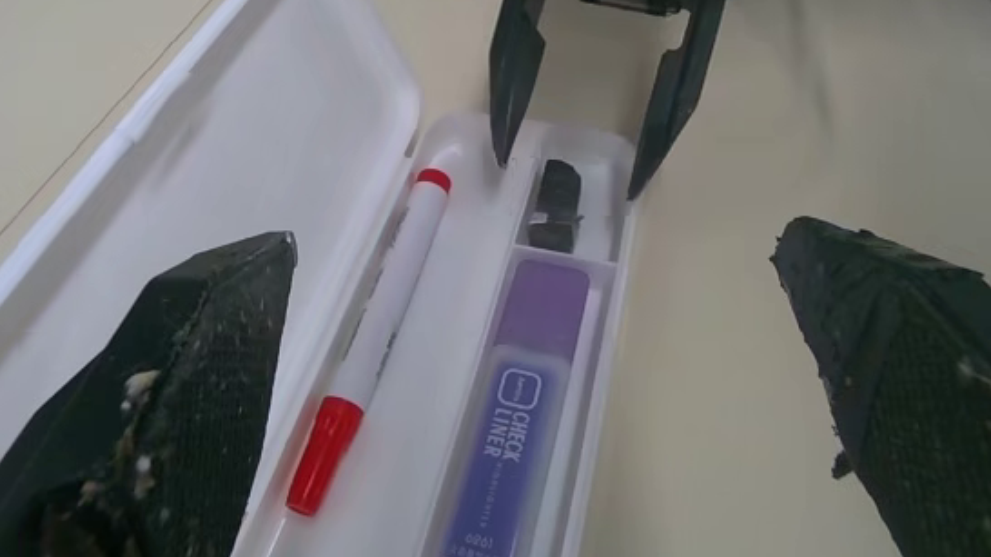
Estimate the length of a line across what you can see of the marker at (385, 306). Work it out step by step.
True span: about 13.1 cm
Edges: (298, 513), (443, 172)
Span in the image = sqrt((443 - 298)^2 + (513 - 172)^2) = 371 px
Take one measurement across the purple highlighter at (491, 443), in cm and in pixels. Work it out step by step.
True span: about 2.7 cm
Edges: (461, 436), (548, 456)
Span in the image = sqrt((548 - 461)^2 + (456 - 436)^2) = 89 px
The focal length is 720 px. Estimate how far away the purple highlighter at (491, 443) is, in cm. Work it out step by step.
Distance = focal length * true span / span in the image = 720 * 2.7 / 89 = 21.8 cm
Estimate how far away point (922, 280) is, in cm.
7.4
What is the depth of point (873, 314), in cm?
7.9
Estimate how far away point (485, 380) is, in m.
0.231
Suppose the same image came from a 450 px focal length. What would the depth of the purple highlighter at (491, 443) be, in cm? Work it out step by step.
Distance = focal length * true span / span in the image = 450 * 2.7 / 89 = 13.7 cm
